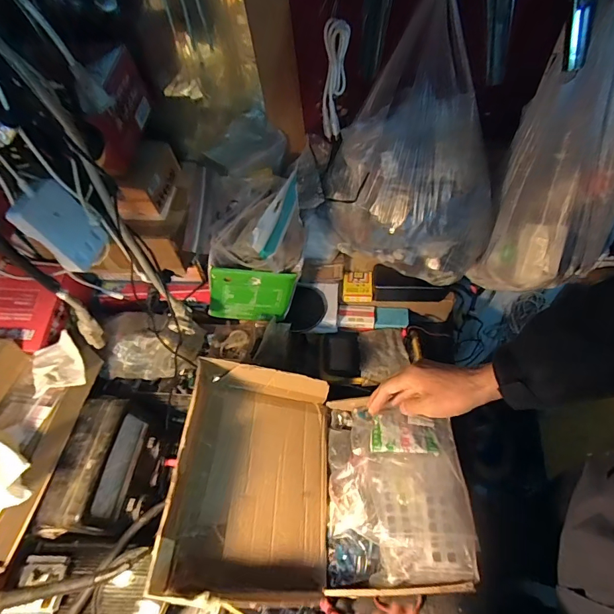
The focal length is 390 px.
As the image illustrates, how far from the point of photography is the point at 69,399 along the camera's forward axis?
53.4cm

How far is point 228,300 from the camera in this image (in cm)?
62.9

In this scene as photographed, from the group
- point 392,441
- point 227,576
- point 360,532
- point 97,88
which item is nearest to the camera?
point 97,88

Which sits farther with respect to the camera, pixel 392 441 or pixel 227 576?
pixel 392 441

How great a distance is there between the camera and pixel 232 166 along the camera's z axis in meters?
0.574

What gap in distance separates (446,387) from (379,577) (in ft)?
0.835

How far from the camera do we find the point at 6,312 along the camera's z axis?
1.988ft

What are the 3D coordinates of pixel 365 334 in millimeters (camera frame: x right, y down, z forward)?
(113, 52, 737)

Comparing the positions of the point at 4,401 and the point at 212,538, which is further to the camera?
the point at 4,401

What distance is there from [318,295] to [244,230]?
0.725ft

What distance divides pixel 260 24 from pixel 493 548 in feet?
4.321

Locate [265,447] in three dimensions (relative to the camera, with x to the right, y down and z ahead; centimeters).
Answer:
(-5.6, 19.7, 56.7)

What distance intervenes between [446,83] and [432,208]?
5.53 inches

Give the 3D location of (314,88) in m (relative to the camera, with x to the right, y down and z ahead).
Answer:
(0.013, -0.314, 0.550)

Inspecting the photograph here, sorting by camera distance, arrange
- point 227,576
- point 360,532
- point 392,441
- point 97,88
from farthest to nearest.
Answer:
1. point 392,441
2. point 360,532
3. point 227,576
4. point 97,88

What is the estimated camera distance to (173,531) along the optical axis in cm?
47.5

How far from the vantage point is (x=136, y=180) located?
1.921ft

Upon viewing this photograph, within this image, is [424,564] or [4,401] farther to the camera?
[4,401]

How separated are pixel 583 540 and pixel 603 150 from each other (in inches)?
17.37

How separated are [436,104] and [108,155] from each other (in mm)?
417

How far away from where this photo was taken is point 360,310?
2.447 ft

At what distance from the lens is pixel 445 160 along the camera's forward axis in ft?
1.496

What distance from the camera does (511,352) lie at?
0.422 m
